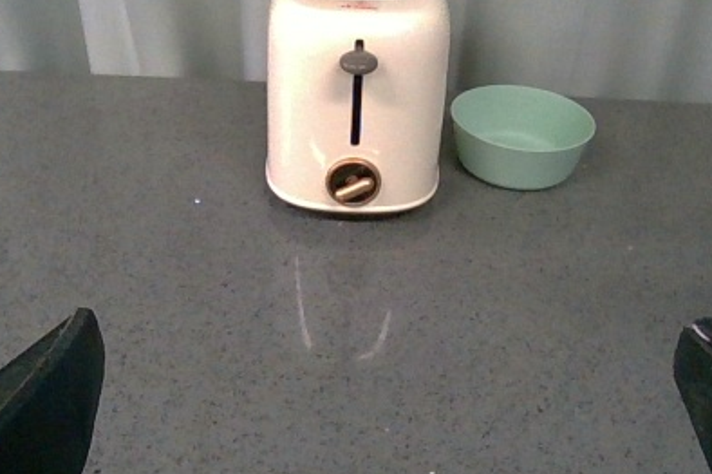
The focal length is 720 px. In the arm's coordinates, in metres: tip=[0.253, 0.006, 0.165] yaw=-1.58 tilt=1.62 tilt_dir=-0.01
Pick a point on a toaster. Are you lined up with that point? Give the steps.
Toaster: at (358, 58)
Spot straight below the gripper: below the image
Gap right in the image ≈ 0.020 m
Gap up in the image ≈ 0.363 m
Image right, in the arm's axes = (cos(yaw), sin(yaw)) = (cos(-1.58), sin(-1.58)) = (-0.009, -1.000)
Image up, in the arm's axes = (-sin(yaw), cos(yaw)) = (1.000, -0.009)
Move = gap right × image right + gap up × image up = 0.020 × (-0.009, -1.000) + 0.363 × (1.000, -0.009) = (0.363, -0.023) m
New position = tip + move = (0.253, 0.006) + (0.363, -0.023) = (0.616, -0.017) m
Distance to move = √(0.363² + (-0.023)²) = 0.364 m
Lined up (within 0.02 m)? 0.364 ≥ 0.02, so no
